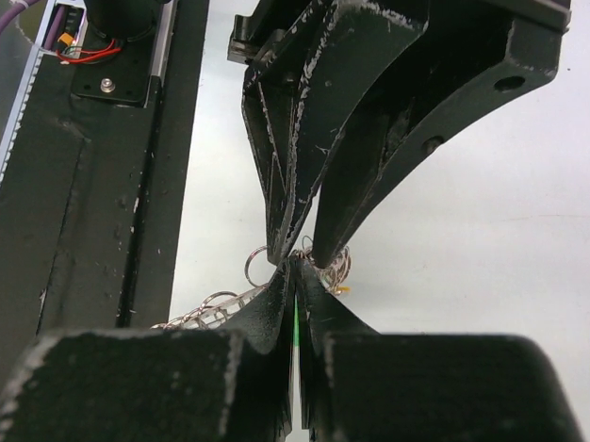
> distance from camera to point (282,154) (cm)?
14.9
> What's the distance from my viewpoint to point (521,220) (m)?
0.443
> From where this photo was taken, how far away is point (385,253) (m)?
0.390
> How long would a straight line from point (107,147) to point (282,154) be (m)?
0.280
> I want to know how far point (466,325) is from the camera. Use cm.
38.3
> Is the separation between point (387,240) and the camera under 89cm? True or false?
true
